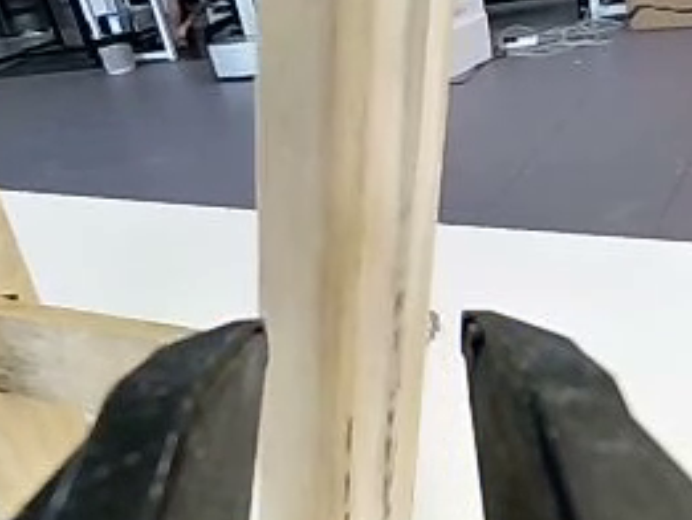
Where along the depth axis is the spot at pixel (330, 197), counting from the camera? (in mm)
119 mm

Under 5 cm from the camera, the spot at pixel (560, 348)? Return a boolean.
false

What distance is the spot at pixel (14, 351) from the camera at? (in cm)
21.7 cm

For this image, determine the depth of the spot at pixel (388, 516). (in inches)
5.9 in

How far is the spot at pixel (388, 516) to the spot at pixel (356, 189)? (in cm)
6.7 cm

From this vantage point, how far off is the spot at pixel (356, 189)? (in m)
0.119 m

